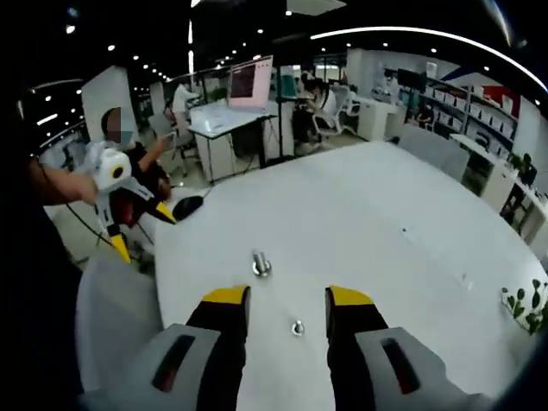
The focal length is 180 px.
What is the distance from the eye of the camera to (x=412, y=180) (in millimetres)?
556

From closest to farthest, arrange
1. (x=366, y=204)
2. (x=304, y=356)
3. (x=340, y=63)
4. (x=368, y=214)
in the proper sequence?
(x=304, y=356) < (x=368, y=214) < (x=366, y=204) < (x=340, y=63)

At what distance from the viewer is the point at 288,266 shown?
349 millimetres

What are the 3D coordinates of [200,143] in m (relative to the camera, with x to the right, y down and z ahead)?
(-0.811, -0.681, 1.831)

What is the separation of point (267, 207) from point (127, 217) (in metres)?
0.349

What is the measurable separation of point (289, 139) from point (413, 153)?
162.5 cm

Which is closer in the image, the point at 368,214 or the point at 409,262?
the point at 409,262

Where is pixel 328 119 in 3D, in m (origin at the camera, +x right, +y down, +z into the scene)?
(0.679, -1.091, 2.070)

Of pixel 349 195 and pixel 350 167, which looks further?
pixel 350 167

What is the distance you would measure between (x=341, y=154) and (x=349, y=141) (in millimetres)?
2336

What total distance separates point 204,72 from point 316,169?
4.670 metres

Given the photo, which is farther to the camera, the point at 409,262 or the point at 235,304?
the point at 409,262

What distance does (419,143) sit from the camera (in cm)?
70.2

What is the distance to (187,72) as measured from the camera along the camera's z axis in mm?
3343

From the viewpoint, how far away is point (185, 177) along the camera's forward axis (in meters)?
2.257

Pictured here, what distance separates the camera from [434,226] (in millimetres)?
372

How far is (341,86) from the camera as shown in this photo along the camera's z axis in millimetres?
2321

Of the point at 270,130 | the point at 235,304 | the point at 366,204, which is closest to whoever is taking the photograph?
the point at 235,304

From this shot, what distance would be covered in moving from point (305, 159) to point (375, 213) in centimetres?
37.5

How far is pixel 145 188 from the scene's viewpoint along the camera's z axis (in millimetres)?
290

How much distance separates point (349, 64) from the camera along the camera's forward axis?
2.845m

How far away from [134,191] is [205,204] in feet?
0.891

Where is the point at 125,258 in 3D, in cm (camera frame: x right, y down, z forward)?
(-22.8, 7.9, 20.3)
